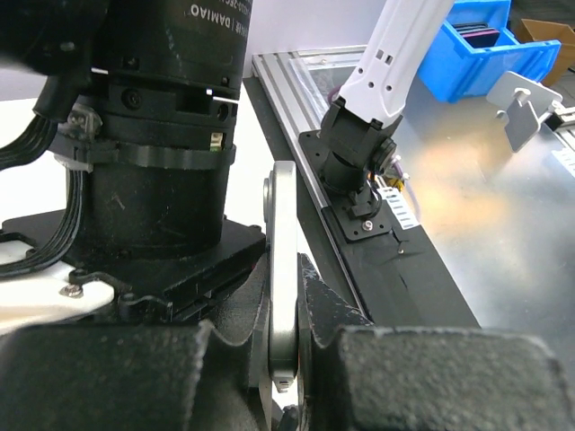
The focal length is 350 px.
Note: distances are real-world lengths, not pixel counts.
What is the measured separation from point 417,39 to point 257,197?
26.9cm

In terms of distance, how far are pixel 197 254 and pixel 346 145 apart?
320mm

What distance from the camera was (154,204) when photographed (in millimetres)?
111

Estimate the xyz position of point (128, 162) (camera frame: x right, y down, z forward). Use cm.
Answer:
(-4.8, -1.8, 10.4)

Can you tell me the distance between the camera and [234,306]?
0.09 meters

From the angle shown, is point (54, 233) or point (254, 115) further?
point (254, 115)

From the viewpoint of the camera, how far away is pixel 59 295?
94mm

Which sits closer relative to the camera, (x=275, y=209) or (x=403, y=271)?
(x=275, y=209)

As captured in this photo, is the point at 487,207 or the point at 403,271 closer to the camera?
the point at 403,271

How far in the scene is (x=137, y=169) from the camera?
0.350 feet

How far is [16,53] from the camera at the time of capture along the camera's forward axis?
0.07 meters

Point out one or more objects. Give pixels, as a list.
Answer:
- blue bin (490, 45)

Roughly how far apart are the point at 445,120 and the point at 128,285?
65.9 centimetres

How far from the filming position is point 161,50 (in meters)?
0.10

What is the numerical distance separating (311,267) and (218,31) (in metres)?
0.08

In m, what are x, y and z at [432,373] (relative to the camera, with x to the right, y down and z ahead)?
(0.013, 0.014, 0.031)

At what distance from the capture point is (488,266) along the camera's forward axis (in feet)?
1.58

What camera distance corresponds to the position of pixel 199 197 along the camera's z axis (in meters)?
0.12
